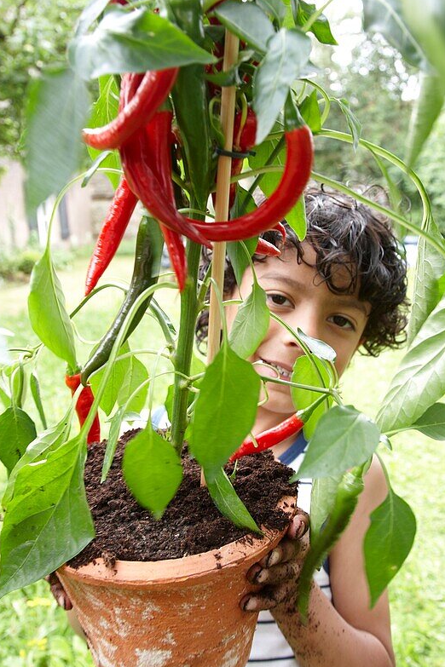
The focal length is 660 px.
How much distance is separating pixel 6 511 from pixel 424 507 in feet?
7.47

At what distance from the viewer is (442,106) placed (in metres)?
0.33

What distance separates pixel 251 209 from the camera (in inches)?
22.9

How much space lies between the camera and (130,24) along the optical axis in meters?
0.30

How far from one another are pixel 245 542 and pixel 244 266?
0.24 metres

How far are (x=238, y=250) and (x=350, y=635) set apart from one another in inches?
22.4

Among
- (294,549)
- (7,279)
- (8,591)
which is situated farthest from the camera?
(7,279)

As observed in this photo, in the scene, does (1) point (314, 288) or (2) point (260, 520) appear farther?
(1) point (314, 288)

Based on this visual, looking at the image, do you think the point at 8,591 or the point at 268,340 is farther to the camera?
the point at 268,340

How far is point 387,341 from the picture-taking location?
4.23ft

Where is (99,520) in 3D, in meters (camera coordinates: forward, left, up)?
(0.61, 0.11, -0.17)

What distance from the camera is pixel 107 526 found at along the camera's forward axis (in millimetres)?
599

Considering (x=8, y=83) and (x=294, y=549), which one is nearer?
(x=294, y=549)

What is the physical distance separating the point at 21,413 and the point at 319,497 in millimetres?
288

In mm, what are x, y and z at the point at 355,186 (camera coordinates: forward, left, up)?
(1170, -235, 261)

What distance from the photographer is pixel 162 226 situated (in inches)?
17.9

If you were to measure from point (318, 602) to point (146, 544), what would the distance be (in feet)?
1.06

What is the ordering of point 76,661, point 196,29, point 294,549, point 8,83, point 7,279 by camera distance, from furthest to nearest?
point 7,279 → point 8,83 → point 76,661 → point 294,549 → point 196,29

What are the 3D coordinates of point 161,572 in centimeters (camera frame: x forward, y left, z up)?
(53, 5, -19)

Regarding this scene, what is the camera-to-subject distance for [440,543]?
2.34m

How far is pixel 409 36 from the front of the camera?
1.09 feet

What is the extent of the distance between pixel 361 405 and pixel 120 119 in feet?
9.65

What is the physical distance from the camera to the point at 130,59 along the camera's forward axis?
11.7 inches
